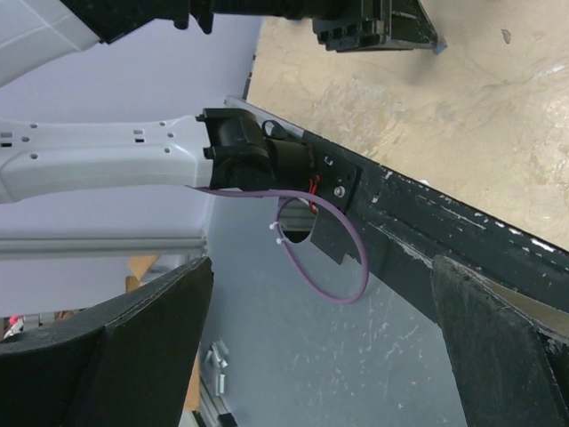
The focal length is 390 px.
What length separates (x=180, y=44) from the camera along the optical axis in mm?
659

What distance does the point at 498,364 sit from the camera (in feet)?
0.285

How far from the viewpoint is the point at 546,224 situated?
27.3 cm

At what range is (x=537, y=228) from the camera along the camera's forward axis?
27.8 centimetres

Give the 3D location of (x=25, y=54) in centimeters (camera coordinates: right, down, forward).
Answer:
(-16.6, -10.2, 26.5)

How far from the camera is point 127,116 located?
26.45 inches

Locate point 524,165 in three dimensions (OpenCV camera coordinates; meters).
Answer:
(0.190, -0.038, 0.287)

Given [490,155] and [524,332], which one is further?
[490,155]

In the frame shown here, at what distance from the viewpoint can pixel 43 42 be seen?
0.844 ft

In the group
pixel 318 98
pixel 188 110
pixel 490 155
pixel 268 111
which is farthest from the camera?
pixel 188 110

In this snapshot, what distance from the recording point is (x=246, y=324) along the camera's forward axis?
649 mm

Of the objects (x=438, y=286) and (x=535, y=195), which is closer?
(x=438, y=286)

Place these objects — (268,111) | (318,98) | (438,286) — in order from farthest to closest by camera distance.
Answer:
(268,111) → (318,98) → (438,286)

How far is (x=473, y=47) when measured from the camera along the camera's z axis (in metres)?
0.326

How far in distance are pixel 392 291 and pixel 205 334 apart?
0.502 m

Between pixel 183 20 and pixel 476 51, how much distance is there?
0.244 metres

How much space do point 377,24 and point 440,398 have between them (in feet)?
1.064

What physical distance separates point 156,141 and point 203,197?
393 millimetres

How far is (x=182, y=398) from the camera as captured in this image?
0.397 feet

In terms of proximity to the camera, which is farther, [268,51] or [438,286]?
[268,51]

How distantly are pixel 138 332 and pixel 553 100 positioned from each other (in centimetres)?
31.6

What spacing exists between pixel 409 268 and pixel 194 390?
20.89 inches

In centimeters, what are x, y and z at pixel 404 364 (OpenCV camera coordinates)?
(12.0, 15.1, 37.3)
